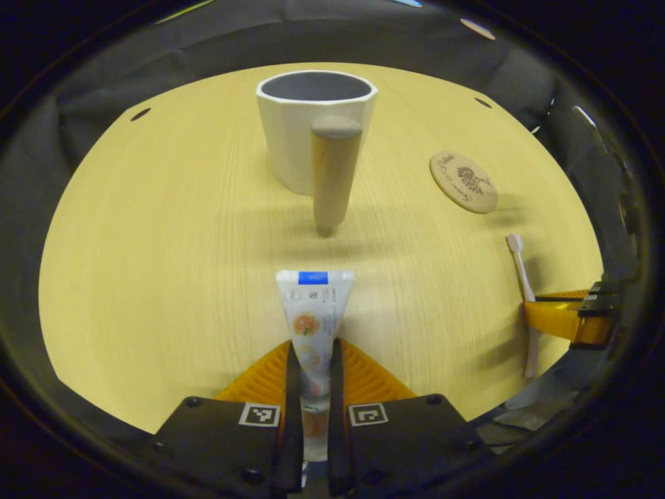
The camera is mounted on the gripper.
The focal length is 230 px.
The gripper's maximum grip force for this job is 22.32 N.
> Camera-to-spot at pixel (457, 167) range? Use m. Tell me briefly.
0.218 m or so.
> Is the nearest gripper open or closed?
Closed on a tube
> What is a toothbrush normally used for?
It is used for cleaning teeth.
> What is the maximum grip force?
22.32 N
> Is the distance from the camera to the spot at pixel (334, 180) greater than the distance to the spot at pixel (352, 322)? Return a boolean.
False
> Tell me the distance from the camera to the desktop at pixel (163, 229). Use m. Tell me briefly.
Depth: 0.159 m.
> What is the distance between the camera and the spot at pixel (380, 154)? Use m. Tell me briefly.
Looks like 0.212 m.
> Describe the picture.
A gripper holds a white tube over a pale wooden table with a white mug, a round coaster and a pale toothbrush, which another orange gripper is reaching at the right.
